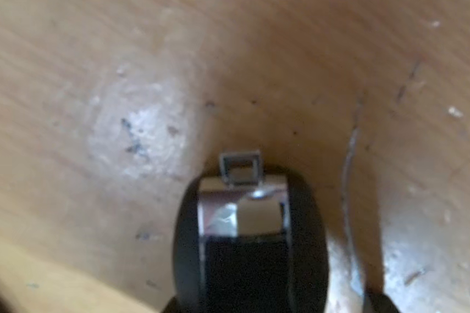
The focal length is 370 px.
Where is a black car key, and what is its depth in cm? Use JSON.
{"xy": [249, 235], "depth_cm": 7.0}
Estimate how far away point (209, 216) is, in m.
0.071
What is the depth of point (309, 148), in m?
0.079
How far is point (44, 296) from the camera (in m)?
0.094
